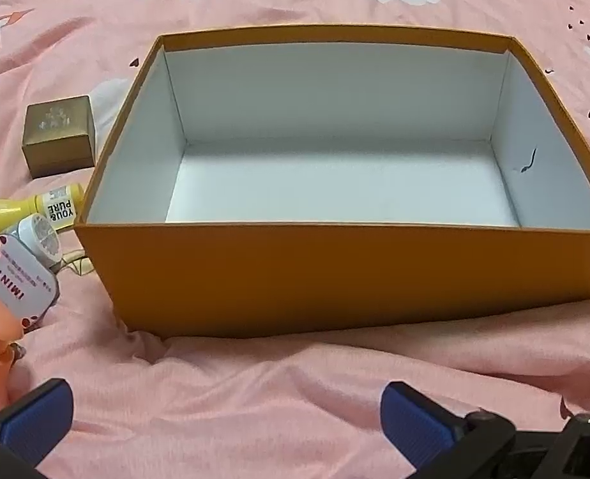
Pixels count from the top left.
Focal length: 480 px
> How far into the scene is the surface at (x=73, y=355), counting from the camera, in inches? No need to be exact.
The camera is 10 inches from the surface at (x=73, y=355).
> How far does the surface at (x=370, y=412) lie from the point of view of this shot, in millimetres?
I'd say 219 millimetres.
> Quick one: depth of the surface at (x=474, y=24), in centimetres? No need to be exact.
That's 72 centimetres.
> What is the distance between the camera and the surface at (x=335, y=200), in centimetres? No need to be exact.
The surface at (x=335, y=200) sits about 39 centimetres away.
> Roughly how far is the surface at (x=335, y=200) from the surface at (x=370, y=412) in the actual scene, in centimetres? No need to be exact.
That's roughly 20 centimetres.
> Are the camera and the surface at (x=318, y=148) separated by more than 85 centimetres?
no
